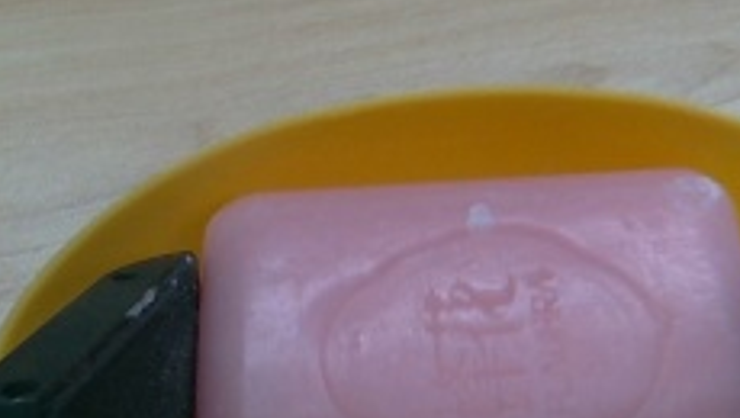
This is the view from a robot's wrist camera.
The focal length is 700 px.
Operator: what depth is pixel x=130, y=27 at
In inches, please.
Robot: Somewhere near 6.9 in.
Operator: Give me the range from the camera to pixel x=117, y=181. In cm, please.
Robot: Depth: 15.9 cm.
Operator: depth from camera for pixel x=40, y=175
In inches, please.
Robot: Around 6.3 in.
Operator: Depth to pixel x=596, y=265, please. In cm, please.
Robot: 7.8 cm from the camera.
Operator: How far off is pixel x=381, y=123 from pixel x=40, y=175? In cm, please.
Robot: Straight line: 9.6 cm.
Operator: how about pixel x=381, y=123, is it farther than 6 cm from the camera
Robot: yes
